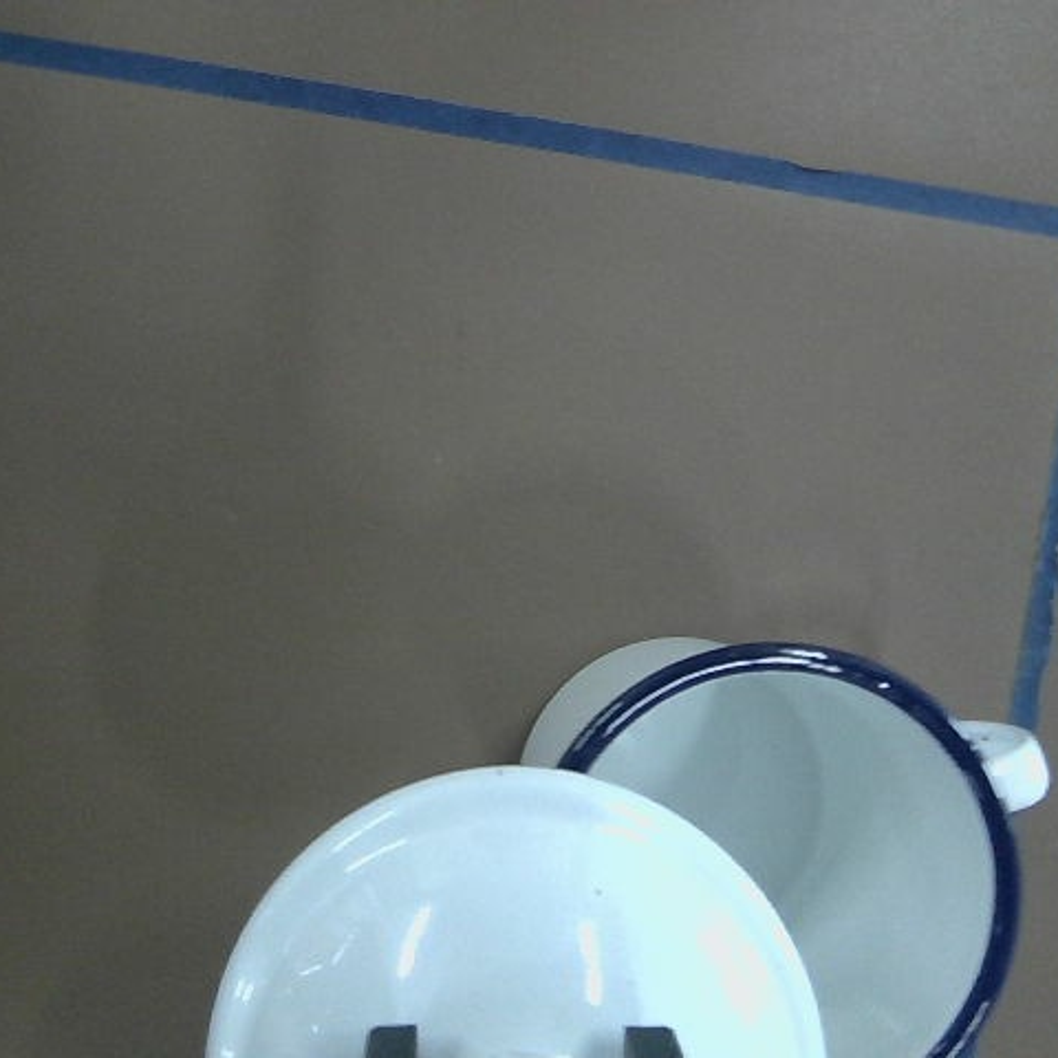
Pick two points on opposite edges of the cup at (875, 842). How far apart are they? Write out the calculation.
Real size ≈ 12.3 cm
Edge pixels: (663, 640), (1006, 967)
Apparent size = sqrt((1006 - 663)^2 + (967 - 640)^2) = 474 px
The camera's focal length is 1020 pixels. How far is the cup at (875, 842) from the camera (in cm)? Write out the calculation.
Depth = focal length * real size / apparent size = 1020 * 12.3 / 474 = 26.5 cm
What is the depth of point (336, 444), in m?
0.32
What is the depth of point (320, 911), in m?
0.18
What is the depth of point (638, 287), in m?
0.32
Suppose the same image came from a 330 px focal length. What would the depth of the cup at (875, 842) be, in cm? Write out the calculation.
Depth = focal length * real size / apparent size = 330 * 12.3 / 474 = 8.6 cm
